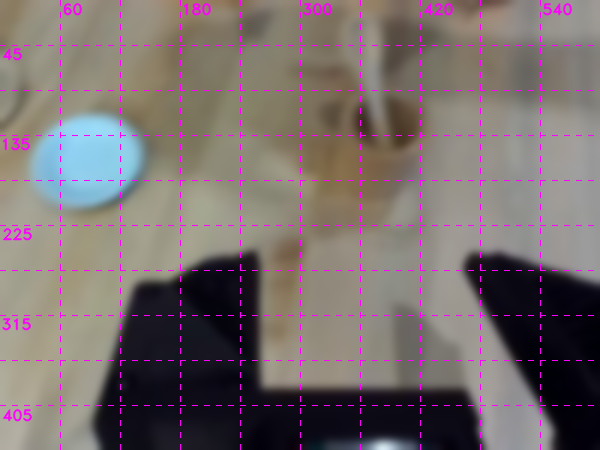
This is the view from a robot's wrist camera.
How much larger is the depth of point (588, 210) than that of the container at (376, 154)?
Roughly 6.5 centimetres
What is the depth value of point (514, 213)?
Roughly 35.0 centimetres
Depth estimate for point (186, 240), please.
Roughly 31.7 centimetres
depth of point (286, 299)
Roughly 30.7 centimetres
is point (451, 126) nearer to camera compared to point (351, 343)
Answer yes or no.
No
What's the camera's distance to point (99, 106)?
Roughly 35.6 centimetres
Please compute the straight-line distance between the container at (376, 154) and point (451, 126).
Roughly 11.7 centimetres
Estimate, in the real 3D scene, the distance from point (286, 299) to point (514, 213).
Roughly 18.1 centimetres
